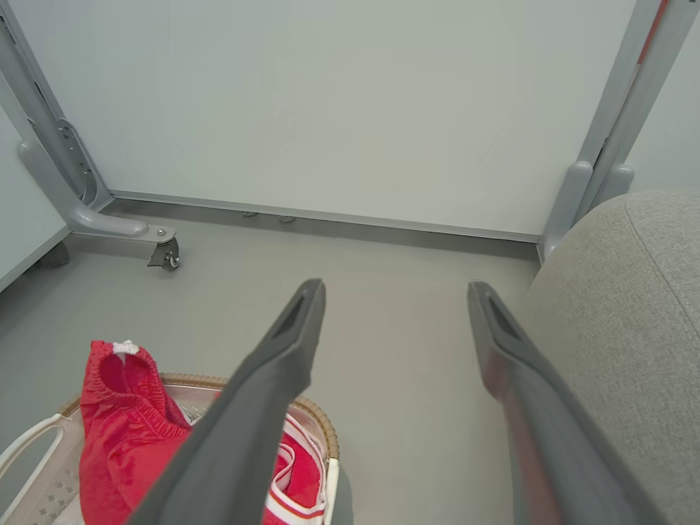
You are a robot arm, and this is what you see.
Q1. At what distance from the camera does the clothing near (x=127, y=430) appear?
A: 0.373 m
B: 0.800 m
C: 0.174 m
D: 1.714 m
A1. A

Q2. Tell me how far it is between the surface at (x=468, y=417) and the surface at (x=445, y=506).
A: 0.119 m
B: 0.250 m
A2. A

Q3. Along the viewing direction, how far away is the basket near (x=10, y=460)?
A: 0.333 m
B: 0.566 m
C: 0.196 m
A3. A

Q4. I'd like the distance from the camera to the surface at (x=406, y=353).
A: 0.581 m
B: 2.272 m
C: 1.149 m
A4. A

